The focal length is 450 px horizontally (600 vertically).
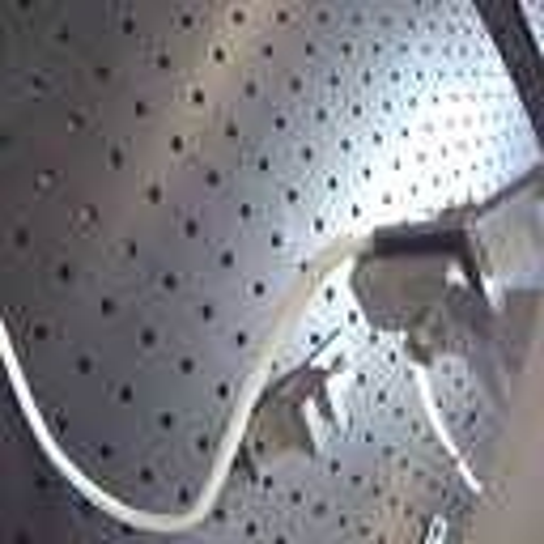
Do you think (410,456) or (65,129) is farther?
(410,456)

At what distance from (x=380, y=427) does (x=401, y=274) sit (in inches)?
8.88

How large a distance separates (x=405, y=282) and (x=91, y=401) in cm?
15.9

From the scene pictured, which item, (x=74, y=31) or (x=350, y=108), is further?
(x=350, y=108)

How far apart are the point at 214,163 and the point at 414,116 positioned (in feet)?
0.618

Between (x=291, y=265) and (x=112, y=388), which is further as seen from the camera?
(x=291, y=265)

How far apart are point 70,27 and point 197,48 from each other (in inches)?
2.85

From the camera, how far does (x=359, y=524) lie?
30.8cm

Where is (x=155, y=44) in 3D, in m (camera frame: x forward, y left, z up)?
(0.222, 0.065, 0.093)

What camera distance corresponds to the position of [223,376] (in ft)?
0.805

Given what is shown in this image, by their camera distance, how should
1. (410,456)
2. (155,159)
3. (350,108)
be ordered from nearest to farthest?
1. (155,159)
2. (350,108)
3. (410,456)

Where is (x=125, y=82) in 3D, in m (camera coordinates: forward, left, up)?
(0.213, 0.077, 0.074)

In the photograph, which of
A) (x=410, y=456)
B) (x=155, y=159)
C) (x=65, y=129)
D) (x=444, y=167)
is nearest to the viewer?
(x=65, y=129)

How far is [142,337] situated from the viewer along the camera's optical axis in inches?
8.64

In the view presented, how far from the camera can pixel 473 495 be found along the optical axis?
40.7cm

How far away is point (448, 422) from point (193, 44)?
31.5cm

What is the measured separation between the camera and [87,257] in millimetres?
202

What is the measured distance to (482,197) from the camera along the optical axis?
1.357 ft

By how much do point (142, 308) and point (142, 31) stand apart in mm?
110

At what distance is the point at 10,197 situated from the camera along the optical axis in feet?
0.591

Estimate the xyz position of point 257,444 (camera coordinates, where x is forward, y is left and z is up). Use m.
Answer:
(0.261, 0.011, -0.076)

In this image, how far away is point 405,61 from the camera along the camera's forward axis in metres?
0.344

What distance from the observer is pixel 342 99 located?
0.985 feet
